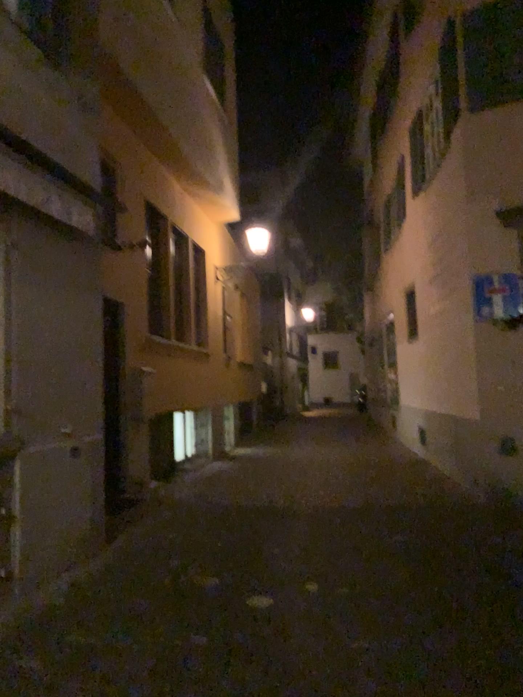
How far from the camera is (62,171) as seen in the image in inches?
175

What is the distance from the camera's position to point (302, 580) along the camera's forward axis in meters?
4.21

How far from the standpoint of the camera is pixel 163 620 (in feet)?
11.6

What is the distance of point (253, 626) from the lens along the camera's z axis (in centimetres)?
348

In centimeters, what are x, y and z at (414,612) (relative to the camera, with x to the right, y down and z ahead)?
(97, 171, 360)

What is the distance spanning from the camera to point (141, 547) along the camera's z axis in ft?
16.2

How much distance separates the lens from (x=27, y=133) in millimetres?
4293

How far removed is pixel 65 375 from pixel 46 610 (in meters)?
1.78

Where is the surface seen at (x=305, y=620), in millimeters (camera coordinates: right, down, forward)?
(277, 1734, 3545)

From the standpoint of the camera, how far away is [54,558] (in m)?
4.28

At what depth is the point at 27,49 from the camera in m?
4.33

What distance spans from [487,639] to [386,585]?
0.91m

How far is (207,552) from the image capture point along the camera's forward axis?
4844 mm

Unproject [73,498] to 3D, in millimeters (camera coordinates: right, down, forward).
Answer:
(-1515, 1276, 4641)
